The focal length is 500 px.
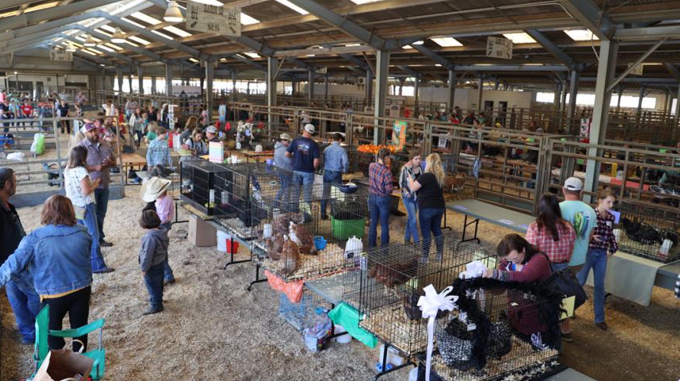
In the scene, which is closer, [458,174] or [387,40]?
[458,174]

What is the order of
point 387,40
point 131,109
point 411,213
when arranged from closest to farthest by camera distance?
point 411,213 → point 387,40 → point 131,109

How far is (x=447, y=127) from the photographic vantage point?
1062 cm

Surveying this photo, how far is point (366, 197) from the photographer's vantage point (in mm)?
8533

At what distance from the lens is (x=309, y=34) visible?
16.8 metres

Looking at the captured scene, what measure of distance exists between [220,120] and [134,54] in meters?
20.3

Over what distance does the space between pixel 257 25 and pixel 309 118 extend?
4.97 metres

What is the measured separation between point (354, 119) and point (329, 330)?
14.9 meters

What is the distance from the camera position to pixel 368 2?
12149mm

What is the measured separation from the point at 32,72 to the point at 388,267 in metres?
43.3

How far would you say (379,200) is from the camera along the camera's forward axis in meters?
7.82

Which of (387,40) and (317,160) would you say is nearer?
(317,160)

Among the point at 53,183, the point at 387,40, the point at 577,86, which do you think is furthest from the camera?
the point at 577,86

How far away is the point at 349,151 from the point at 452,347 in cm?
1002

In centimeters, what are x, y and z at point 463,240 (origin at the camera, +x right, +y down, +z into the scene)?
(217, 88, 890)

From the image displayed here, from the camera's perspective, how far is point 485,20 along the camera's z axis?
1139 cm

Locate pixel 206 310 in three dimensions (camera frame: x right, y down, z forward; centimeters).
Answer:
(-161, 145, 605)

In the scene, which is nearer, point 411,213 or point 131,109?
point 411,213

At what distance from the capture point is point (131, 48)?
28.7 metres

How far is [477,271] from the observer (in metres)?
3.94

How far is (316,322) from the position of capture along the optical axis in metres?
5.64

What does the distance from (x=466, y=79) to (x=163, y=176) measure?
24.4m

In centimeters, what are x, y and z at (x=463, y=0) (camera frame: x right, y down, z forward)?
(256, -396, 1055)
